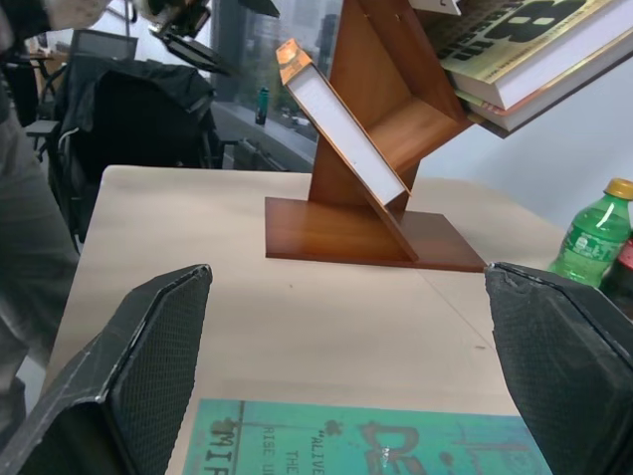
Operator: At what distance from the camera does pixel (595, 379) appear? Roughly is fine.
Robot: 0.06 meters
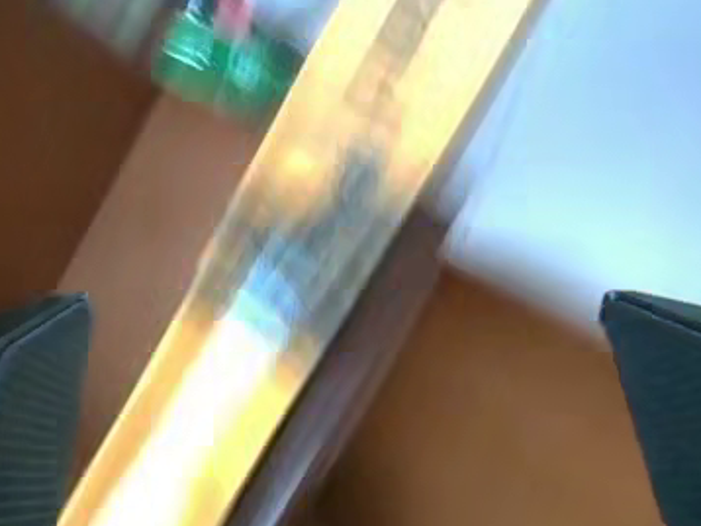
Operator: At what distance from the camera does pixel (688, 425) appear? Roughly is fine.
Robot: 0.09 meters
